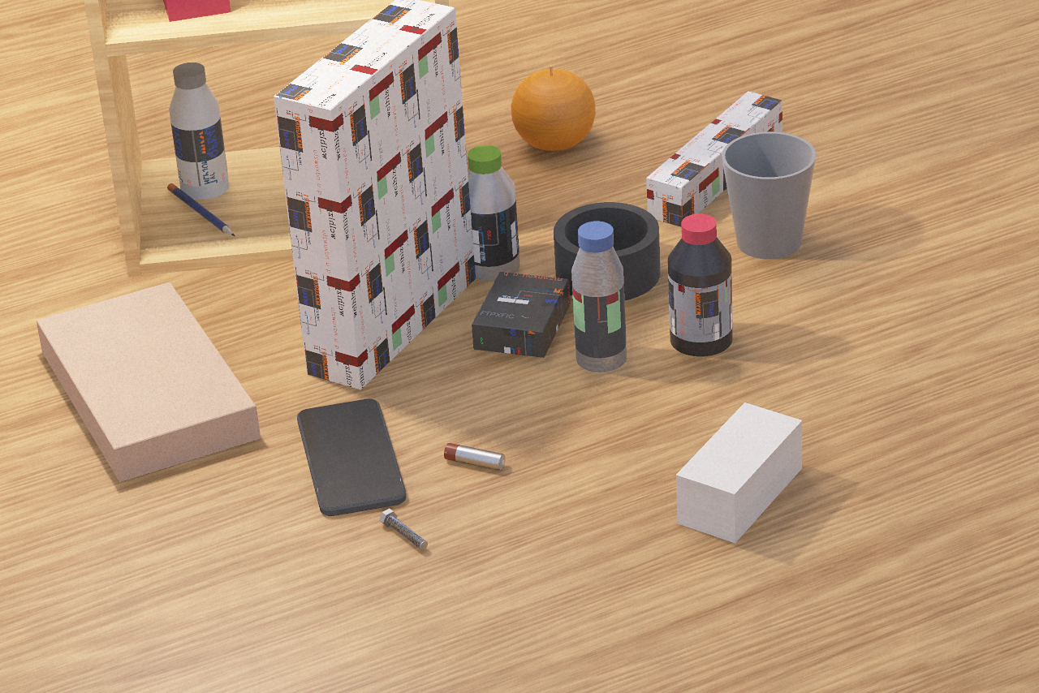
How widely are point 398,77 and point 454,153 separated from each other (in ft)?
0.456

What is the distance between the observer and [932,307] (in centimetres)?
242.5

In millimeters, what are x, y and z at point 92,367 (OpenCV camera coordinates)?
(-369, 18, 2357)

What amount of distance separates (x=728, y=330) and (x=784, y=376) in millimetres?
69

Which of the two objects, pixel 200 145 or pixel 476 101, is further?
pixel 476 101

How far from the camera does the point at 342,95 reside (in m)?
2.230

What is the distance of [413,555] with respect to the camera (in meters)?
2.172

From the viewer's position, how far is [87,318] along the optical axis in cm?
242.1

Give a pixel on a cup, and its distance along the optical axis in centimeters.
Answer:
(769,191), 245.3 centimeters

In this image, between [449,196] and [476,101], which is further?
[476,101]

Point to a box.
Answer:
[521,314]

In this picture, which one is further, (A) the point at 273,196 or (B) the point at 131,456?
(A) the point at 273,196

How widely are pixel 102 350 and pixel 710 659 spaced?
64.6 cm

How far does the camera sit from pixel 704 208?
8.481ft

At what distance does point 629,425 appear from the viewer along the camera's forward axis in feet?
7.553

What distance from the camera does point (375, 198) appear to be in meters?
2.309

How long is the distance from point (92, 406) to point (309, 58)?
27.16 inches

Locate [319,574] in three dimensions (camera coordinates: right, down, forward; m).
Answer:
(-0.158, 0.180, 2.159)

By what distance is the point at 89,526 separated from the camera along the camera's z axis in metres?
2.227
